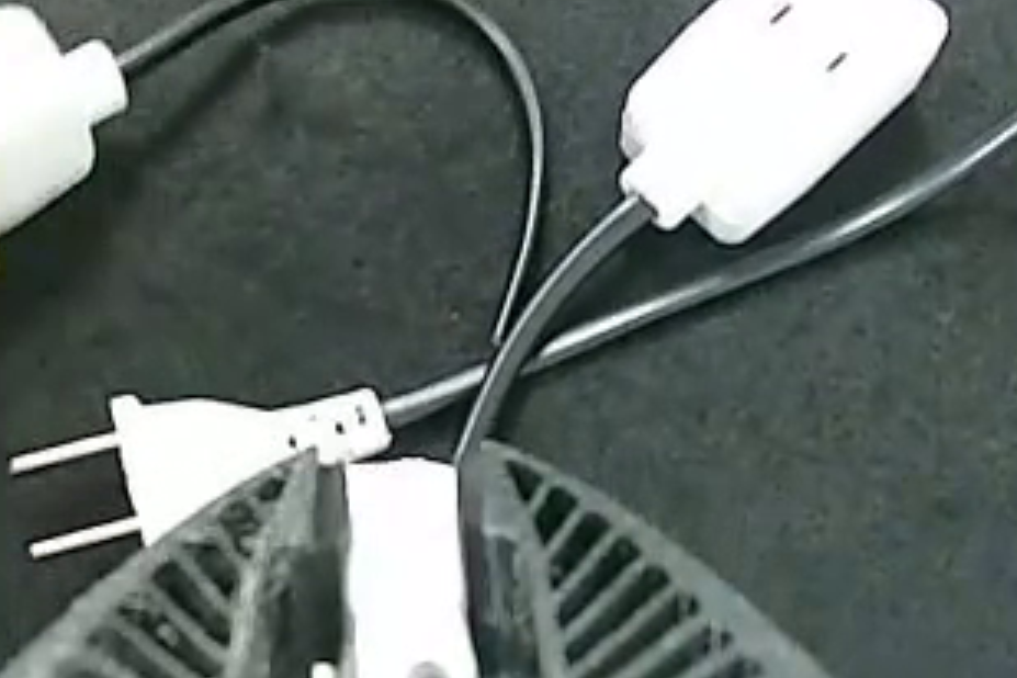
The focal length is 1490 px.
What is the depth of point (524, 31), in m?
0.25
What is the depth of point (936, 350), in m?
0.24
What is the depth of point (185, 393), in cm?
22.5
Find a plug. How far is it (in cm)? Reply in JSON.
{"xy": [821, 37], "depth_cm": 23.5}
